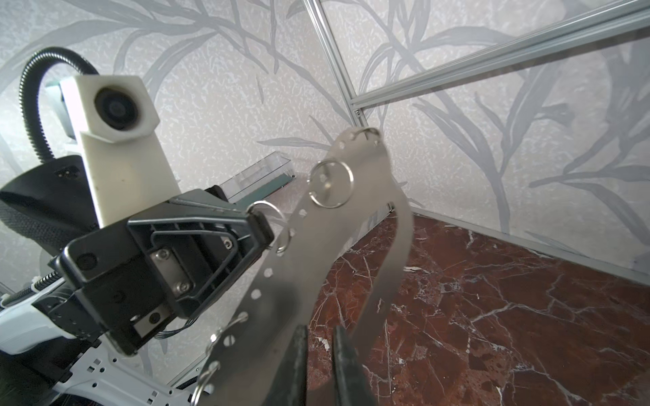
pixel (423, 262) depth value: 0.61 meters.
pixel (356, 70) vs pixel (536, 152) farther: Pixel (356, 70).
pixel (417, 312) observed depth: 0.51 meters.
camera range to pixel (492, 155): 0.50 meters.
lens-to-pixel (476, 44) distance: 0.41 meters.
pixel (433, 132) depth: 0.60 meters.
